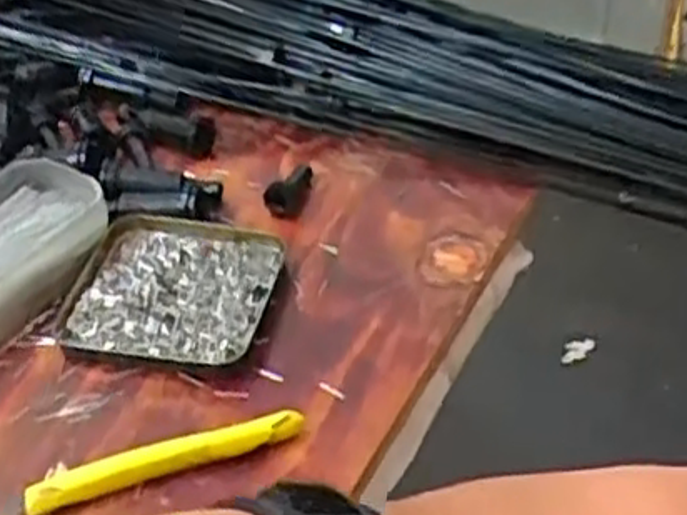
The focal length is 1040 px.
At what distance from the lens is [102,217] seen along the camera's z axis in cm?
52.0

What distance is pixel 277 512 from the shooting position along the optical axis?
0.791ft

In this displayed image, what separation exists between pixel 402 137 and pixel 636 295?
2.954ft

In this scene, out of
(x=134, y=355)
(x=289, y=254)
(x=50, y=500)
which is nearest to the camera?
(x=50, y=500)

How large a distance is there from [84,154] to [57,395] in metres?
0.147

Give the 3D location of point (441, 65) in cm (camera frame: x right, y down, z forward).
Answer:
(5.6, -11.1, 60.4)

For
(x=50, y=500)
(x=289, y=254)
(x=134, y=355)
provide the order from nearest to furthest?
(x=50, y=500) → (x=134, y=355) → (x=289, y=254)

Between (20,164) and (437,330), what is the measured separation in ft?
0.746

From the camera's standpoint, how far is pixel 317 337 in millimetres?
491

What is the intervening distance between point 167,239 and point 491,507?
0.274 m

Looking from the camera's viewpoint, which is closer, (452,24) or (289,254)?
(289,254)

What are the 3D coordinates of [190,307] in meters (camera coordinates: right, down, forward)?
(-0.073, 0.024, 0.499)

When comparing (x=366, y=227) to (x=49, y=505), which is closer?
(x=49, y=505)

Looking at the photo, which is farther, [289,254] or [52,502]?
[289,254]

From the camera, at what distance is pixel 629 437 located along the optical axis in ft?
5.193

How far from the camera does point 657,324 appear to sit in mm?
1452

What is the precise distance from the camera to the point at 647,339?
147.2 cm

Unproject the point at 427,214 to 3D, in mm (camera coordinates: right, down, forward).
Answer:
(44, -23, 550)

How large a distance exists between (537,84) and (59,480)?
12.91 inches

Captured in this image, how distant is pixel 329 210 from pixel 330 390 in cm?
12.1

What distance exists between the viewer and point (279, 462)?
1.434 feet

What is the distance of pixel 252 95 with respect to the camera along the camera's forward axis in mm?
602

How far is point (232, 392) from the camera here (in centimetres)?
46.5
